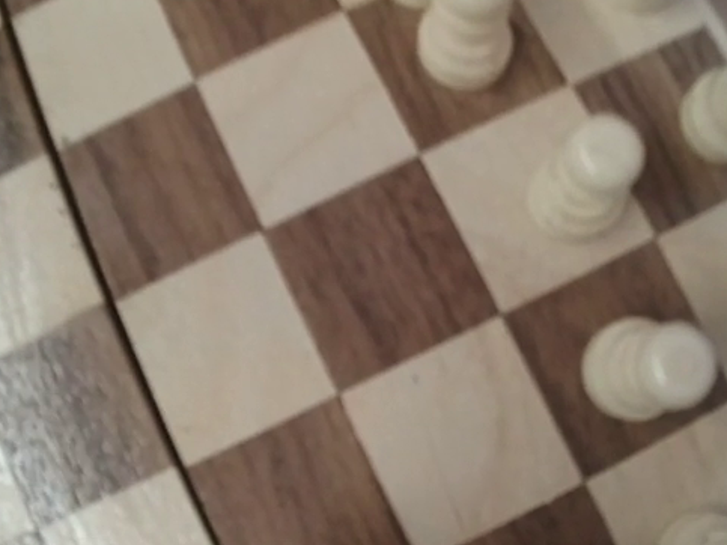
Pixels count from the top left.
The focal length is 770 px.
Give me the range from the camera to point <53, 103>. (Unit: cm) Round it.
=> 13 centimetres.
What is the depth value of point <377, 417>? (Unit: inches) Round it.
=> 5 inches.
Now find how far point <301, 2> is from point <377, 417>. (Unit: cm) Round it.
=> 8 centimetres.
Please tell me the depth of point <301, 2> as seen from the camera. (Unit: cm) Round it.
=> 14 centimetres.
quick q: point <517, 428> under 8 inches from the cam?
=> Yes.
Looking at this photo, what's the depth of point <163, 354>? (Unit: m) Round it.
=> 0.13 metres.
